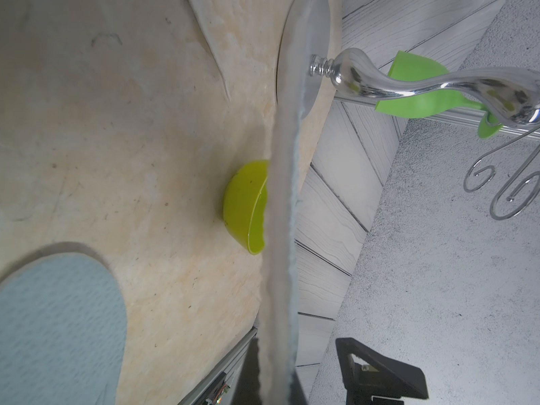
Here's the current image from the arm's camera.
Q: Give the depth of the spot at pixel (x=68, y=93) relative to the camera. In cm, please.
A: 10.4
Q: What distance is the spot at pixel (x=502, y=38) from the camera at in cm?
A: 50.3
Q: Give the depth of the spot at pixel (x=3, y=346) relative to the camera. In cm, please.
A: 10.5
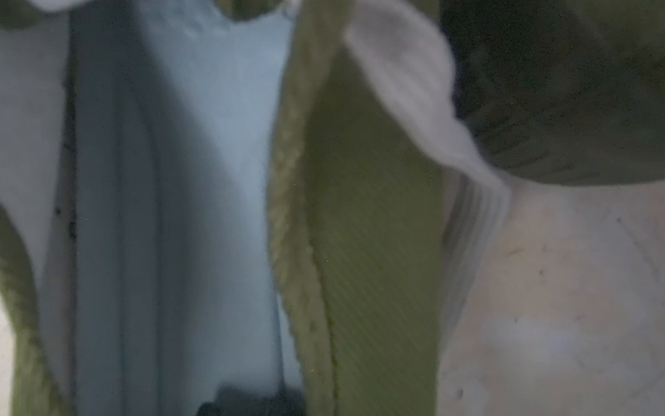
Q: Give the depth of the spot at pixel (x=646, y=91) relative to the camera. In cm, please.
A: 7.2
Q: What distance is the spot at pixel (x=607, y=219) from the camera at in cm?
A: 12.8
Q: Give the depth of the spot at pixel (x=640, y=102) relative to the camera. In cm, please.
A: 7.3
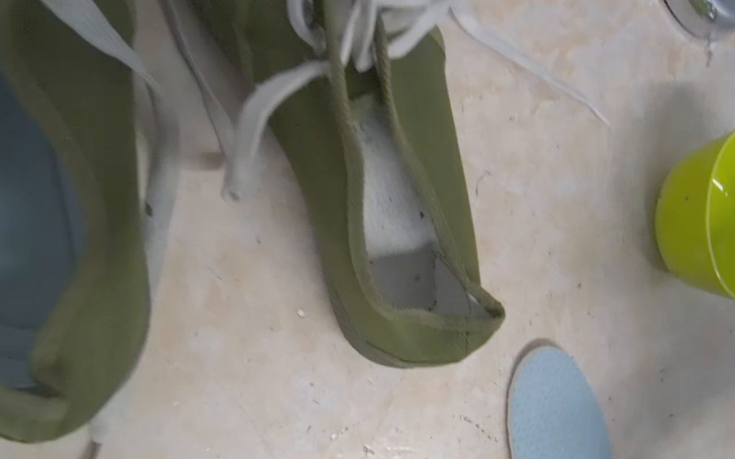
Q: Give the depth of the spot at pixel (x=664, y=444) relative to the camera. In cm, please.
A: 37.1
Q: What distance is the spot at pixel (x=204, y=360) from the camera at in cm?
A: 21.4
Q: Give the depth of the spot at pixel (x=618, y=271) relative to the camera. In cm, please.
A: 35.2
